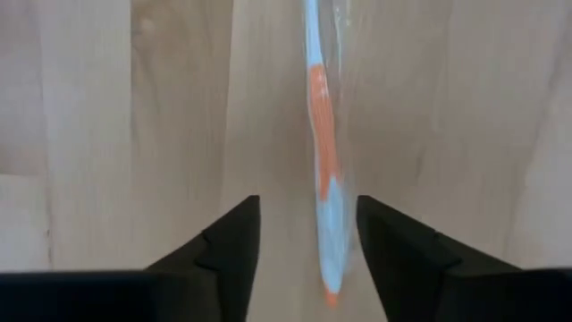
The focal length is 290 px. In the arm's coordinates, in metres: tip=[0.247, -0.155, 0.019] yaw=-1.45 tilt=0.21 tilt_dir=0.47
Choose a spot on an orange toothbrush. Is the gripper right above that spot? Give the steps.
Orange toothbrush: at (323, 193)
Spot straight below the gripper: (311, 186)
Gap right in the picture ~ 0.007 m
Gap up in the picture ~ -0.004 m
Picture right, in the arm's axes = (cos(yaw), sin(yaw)) = (cos(-1.45), sin(-1.45)) = (0.121, -0.993)
Picture up, in the arm's axes = (-sin(yaw), cos(yaw)) = (0.993, 0.121)
Move = gap right * picture right + gap up * picture up = 0.007 * (0.121, -0.993) + (-0.004) * (0.993, 0.121) = (-0.003, -0.007) m
Target = tip + move = (0.247, -0.155) + (-0.003, -0.007) = (0.244, -0.162) m
Distance to move = sqrt((-0.003)**2 + (-0.007)**2) = 0.008 m
Lined up (within 0.02 m)? 0.008 < 0.02, so yes
